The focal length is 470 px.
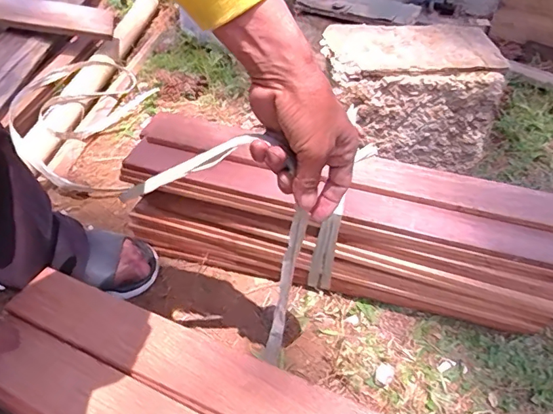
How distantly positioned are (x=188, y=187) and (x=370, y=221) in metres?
0.248

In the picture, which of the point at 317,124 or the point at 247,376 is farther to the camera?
the point at 247,376

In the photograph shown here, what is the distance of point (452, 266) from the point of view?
1.929 feet

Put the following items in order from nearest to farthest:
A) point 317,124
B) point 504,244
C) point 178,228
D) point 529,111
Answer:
point 317,124 → point 504,244 → point 178,228 → point 529,111

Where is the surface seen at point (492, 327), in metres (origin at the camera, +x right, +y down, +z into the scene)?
(0.304, 0.171, 0.640)

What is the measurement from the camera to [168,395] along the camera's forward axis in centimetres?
48.0

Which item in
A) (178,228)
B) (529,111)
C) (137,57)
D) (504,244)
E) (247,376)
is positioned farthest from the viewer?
(137,57)

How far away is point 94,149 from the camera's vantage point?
0.937 metres

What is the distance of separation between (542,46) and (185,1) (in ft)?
3.995

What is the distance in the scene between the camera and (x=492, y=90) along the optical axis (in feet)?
2.232

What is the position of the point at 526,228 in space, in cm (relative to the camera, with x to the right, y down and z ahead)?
(31.7, 2.7, 57.4)

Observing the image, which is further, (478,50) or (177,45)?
(177,45)

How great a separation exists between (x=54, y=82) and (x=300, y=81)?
874 mm

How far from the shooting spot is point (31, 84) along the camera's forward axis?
1023mm

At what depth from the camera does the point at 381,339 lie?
663mm

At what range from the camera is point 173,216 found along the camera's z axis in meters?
0.701

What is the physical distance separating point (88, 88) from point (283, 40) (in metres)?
0.855

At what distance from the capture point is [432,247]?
0.578 metres

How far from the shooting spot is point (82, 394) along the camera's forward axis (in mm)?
490

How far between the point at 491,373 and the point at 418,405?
116 mm

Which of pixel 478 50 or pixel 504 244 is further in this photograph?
pixel 478 50

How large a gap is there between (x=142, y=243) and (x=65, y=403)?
29.7cm

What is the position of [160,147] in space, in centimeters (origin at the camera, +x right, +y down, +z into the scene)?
(-16.1, -8.3, 66.6)
